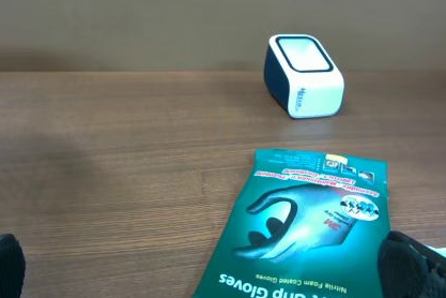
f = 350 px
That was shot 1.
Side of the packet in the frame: right.
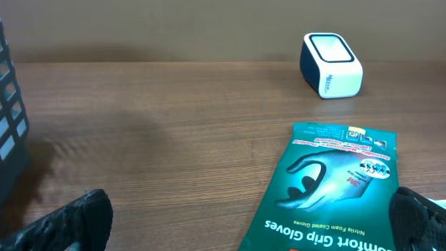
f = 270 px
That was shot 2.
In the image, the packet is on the right.
